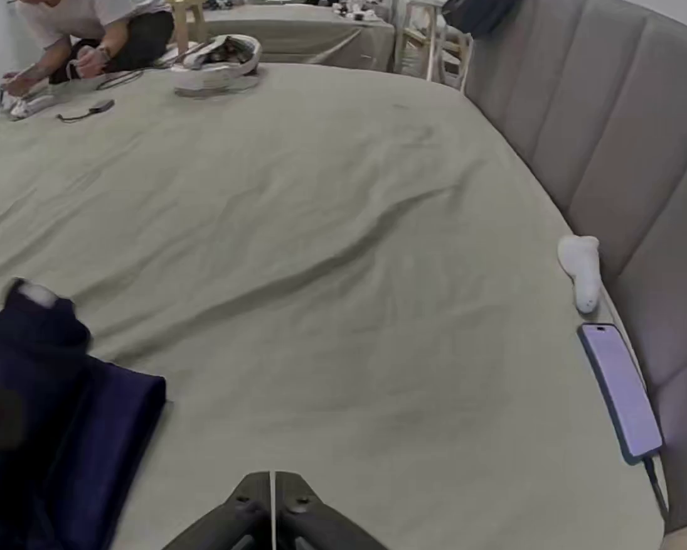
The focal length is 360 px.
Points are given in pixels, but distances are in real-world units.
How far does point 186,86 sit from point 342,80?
1.277 feet

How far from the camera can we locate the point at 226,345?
0.923ft

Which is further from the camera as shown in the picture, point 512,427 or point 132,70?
point 132,70

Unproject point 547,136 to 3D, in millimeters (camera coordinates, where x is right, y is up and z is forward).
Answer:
(377, 256, 567)

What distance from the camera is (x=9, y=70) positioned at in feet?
5.349

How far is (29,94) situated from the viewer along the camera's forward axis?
27.23 inches

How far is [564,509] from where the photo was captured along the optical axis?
225 mm

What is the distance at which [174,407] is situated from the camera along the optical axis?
0.236 m

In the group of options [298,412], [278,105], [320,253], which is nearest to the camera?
[298,412]

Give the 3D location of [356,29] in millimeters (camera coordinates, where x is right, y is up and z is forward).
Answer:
(130, 1368, 1721)

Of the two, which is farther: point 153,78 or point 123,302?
point 153,78

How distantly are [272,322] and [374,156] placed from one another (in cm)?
34.5

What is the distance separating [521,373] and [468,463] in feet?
0.360

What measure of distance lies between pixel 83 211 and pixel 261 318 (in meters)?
0.297

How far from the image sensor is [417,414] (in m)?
0.268

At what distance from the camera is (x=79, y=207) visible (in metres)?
0.379

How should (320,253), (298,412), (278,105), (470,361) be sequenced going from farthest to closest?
(278,105), (320,253), (470,361), (298,412)

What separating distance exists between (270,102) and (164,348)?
0.579 metres

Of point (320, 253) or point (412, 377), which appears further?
point (320, 253)

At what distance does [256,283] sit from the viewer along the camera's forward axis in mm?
331

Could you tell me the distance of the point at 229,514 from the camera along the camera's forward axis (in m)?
0.071

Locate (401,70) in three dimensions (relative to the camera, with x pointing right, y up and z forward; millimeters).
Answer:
(396, 1254, 1988)

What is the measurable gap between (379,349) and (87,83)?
1.161 meters
